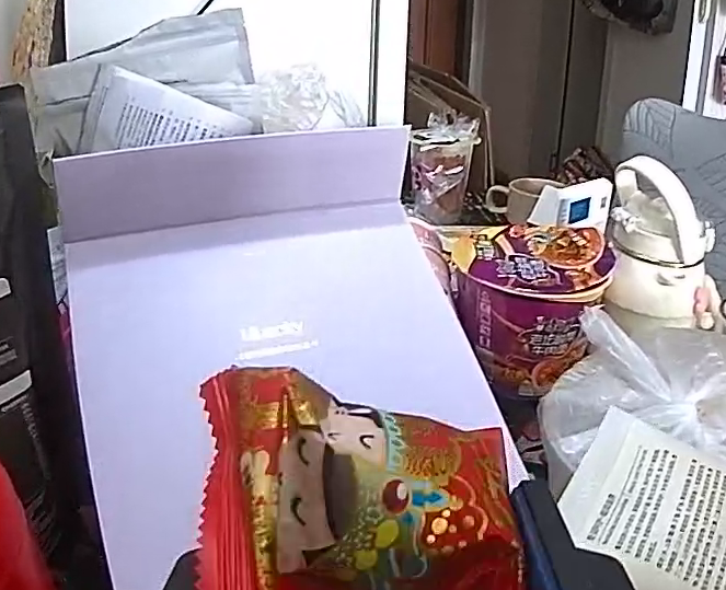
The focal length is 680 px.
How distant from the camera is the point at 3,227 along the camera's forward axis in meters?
0.286

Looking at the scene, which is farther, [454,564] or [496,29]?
[496,29]

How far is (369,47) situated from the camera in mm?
959

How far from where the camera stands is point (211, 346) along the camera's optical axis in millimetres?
359

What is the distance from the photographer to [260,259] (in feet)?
1.318

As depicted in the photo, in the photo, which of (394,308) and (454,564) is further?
(394,308)

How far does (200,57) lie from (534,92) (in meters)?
3.008

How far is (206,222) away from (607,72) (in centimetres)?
235.3

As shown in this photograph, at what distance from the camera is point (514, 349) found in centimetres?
51.0

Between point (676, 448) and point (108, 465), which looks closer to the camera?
point (676, 448)

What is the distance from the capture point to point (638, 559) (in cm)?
12.0

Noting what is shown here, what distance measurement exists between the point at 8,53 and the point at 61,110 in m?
0.408

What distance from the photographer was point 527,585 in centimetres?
9.5

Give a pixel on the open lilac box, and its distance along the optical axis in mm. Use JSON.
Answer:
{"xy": [285, 291], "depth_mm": 390}

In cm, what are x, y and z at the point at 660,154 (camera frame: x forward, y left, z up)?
(84.8, -40.8, 19.6)

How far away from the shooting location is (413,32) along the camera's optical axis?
12.232ft

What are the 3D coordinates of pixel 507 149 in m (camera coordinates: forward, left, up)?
(3.556, -0.783, 0.799)

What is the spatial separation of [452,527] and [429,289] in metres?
0.320

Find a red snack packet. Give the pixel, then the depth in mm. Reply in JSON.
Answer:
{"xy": [356, 510], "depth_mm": 93}
